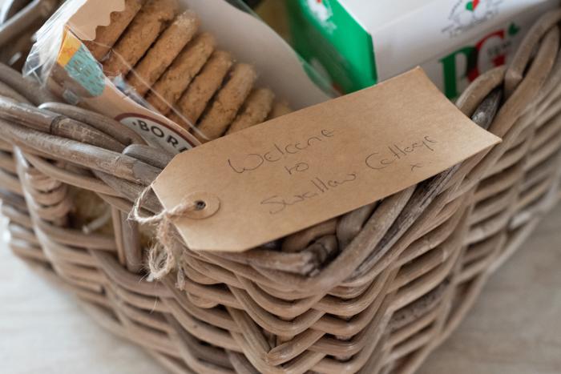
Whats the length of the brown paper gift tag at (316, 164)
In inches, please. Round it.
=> 5 in
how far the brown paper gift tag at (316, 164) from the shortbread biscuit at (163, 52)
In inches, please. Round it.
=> 4 in
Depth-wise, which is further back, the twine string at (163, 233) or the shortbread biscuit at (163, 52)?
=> The shortbread biscuit
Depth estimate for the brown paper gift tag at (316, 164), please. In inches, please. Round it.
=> 18 in
